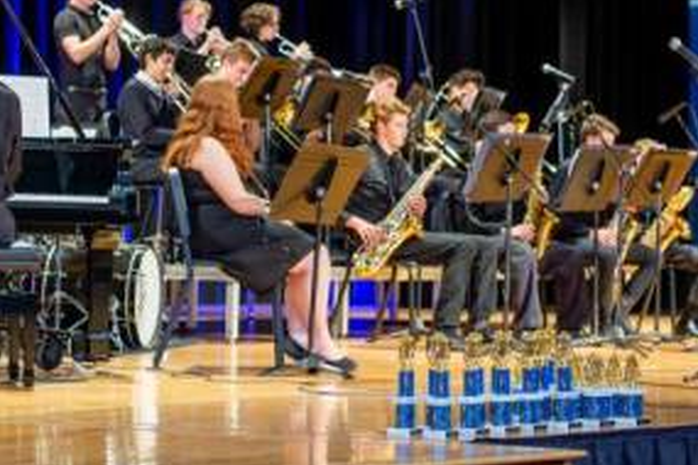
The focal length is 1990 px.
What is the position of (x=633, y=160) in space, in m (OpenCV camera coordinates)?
(1.28, -0.33, 8.97)

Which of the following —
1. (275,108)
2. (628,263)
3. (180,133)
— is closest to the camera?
(180,133)

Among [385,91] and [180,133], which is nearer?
[180,133]

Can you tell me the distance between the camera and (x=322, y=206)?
7.45 m

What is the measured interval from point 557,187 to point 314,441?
4430mm

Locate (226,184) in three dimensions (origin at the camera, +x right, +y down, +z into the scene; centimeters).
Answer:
(-46, -18, 753)

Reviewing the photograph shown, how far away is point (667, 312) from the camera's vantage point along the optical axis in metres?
14.2

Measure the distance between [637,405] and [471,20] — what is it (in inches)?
368

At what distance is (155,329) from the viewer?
9606 millimetres

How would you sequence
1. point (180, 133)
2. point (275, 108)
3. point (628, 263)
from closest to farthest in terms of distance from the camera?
point (180, 133)
point (275, 108)
point (628, 263)

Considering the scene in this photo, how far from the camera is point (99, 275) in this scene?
8.36 meters

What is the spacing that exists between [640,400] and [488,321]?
142 inches

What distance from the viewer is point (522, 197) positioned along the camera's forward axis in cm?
932

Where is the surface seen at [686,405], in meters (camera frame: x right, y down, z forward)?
(1.13, 0.58, 6.66)

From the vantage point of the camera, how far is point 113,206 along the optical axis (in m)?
7.98

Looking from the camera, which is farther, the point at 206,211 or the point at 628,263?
the point at 628,263

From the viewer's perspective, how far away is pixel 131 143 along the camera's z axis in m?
8.38

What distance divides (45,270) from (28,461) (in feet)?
10.1

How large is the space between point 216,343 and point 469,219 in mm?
1396

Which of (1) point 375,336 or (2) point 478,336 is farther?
(1) point 375,336

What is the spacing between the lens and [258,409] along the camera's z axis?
6.23m

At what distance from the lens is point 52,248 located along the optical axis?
8.45m

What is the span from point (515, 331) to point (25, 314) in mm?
2921
